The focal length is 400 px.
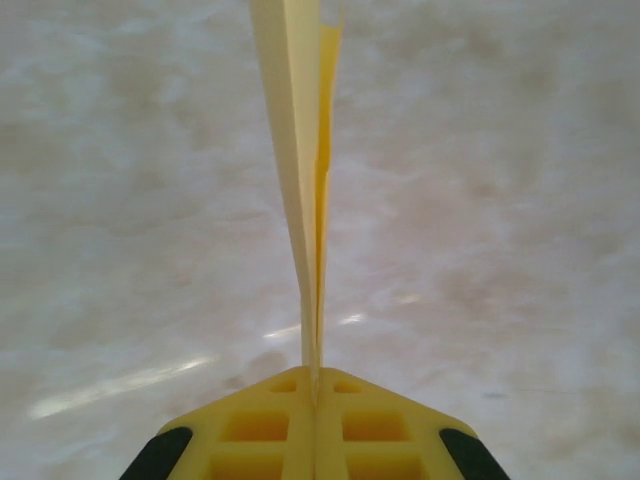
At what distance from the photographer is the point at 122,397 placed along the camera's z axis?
228 mm

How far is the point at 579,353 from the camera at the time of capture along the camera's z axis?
0.959 feet

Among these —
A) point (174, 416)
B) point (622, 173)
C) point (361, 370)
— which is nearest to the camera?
point (174, 416)

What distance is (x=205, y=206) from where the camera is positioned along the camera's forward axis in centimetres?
25.9

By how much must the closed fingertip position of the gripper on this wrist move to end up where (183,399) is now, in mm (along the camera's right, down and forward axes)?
(-79, 59, 140)

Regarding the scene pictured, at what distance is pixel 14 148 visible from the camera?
0.242m

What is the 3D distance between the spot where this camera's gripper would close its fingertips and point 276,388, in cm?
1.7

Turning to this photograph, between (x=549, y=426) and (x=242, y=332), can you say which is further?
(x=549, y=426)

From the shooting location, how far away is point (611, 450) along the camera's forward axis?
0.924ft

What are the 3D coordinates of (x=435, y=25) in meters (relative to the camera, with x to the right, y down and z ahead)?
(0.102, -0.183, 0.328)

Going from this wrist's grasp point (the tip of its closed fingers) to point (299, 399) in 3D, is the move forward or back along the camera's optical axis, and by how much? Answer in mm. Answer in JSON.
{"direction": "back", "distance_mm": 19}

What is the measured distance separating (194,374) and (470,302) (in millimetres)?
194

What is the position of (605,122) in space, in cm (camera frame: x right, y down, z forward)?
(25.8, -10.7, 34.4)

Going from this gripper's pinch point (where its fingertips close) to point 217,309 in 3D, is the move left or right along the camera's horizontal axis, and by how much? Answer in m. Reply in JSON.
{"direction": "left", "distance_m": 0.061}

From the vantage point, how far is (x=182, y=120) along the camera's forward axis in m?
0.268

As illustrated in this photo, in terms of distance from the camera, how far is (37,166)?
0.243 metres

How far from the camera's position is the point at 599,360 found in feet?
0.966

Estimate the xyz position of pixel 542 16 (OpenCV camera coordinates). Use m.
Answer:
(0.209, -0.207, 0.355)

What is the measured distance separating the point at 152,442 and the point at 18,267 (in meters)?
0.228

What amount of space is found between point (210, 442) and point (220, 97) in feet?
0.849

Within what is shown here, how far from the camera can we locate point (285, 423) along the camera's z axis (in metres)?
0.071

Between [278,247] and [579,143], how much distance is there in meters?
0.275

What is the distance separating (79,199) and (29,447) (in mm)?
143

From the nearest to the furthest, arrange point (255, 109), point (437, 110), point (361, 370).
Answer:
point (361, 370) → point (255, 109) → point (437, 110)

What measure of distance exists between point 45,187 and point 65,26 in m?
0.115

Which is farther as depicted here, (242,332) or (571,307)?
(571,307)

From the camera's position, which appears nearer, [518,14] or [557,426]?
[557,426]
